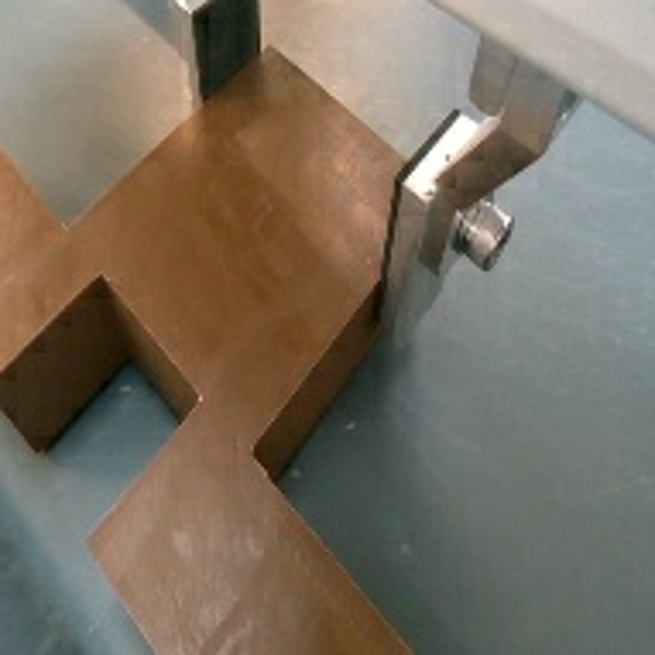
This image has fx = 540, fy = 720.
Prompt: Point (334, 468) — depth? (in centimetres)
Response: Around 14.0 cm

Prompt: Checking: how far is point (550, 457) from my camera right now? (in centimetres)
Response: Around 14.6 cm

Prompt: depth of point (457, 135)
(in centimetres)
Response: Around 11.8 cm

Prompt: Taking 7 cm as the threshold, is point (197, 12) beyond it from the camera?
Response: Yes

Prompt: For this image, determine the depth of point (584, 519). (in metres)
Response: Around 0.140 m

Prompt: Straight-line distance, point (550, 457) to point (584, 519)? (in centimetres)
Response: Around 1.4 cm

